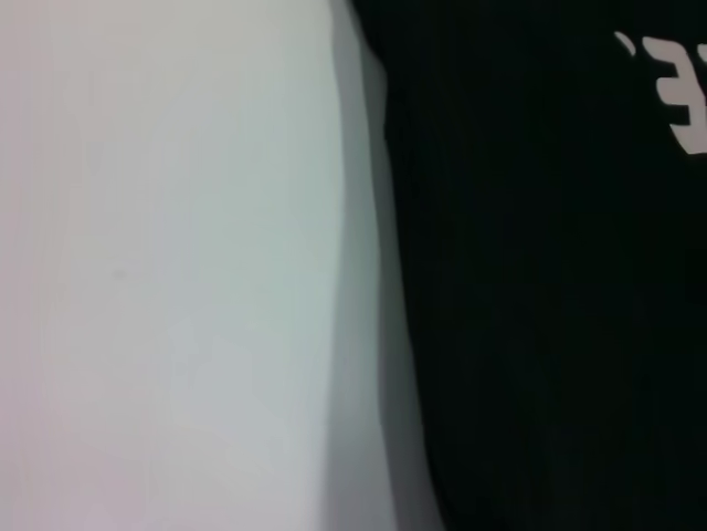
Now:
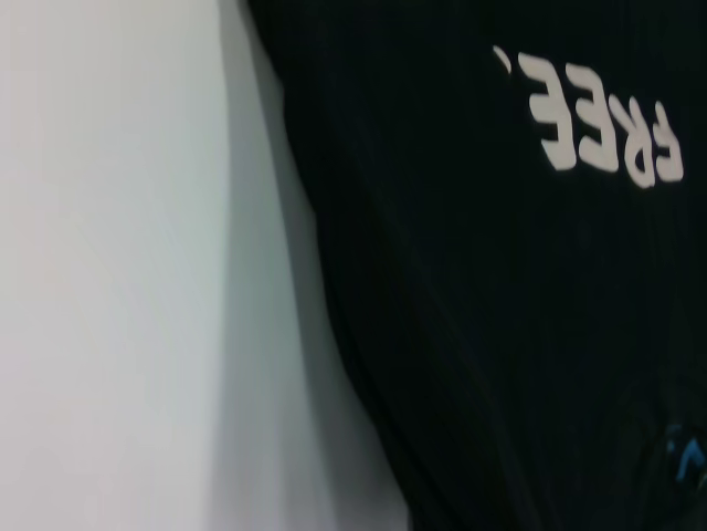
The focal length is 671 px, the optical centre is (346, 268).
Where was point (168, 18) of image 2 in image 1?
[300, 73]
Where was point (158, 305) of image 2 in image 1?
[305, 346]
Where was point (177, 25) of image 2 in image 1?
[309, 79]
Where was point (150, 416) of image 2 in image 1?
[304, 450]
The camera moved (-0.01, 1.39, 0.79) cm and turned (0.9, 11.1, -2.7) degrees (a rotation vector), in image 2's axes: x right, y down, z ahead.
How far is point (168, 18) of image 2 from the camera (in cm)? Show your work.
Same point in image 1: (300, 73)
Lens distortion: small
Corrected for the turn = (300, 73) rotated by (-0.9, -11.1, 2.7) degrees = (176, 73)
Shift in y = 73 − 18 = 55 px
Pixels from centre = 73 − 268 = -195 px
Depth = (focal length × move down − pixels from centre × move ahead) ÷ shift = (671 × 1.39 − (-195) × 0.79) ÷ 55 = (932.69 − (-154.05)) ÷ 55 = 1086.74 ÷ 55 = 19.8 cm
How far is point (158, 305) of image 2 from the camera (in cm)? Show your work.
Same point in image 1: (305, 346)
Lens distortion: small
Corrected for the turn = (305, 346) rotated by (-0.9, -11.1, 2.7) degrees = (167, 354)
Shift in y = 354 − 305 = 49 px
Pixels from centre = 354 − 268 = 86 px
Depth = (focal length × move down − pixels from centre × move ahead) ÷ shift = (671 × 1.39 − 86 × 0.79) ÷ 49 = (932.69 − 67.94) ÷ 49 = 864.75 ÷ 49 = 17.6 cm
